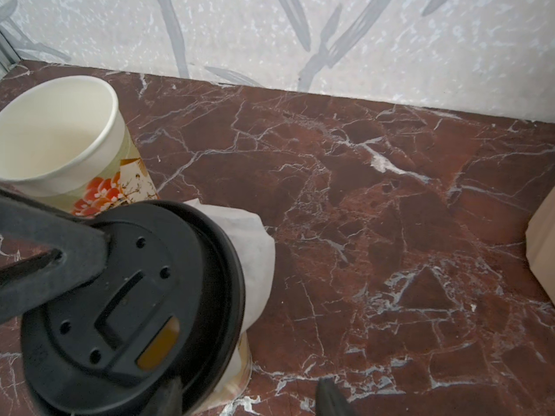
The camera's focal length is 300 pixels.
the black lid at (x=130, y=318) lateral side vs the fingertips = Left.
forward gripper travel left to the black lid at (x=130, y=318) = 1.7 centimeters.
